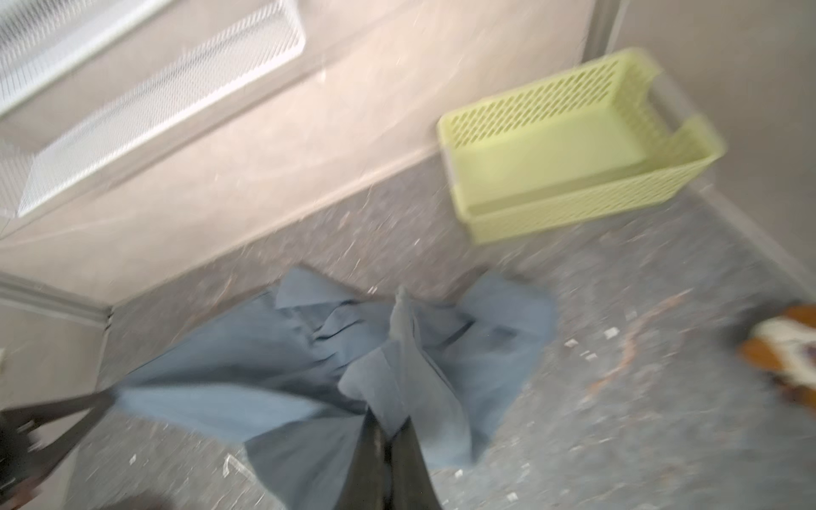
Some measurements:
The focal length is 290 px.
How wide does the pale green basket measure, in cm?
22.0

